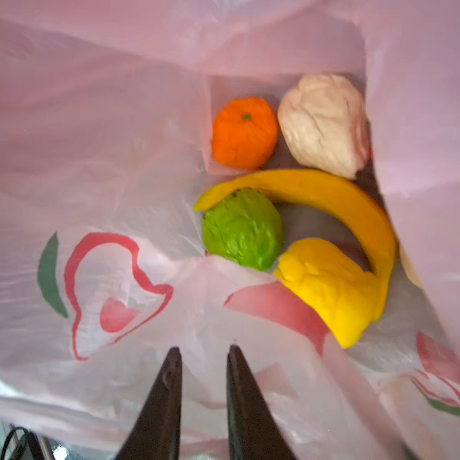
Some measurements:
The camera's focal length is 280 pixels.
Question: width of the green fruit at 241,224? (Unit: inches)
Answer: Around 2.6 in.

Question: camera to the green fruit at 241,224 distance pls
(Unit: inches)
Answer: Around 8.5 in.

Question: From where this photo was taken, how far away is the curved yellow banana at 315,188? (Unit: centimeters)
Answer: Around 22.2 cm.

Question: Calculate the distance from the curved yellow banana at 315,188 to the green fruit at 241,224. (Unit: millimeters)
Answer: Around 66 mm.

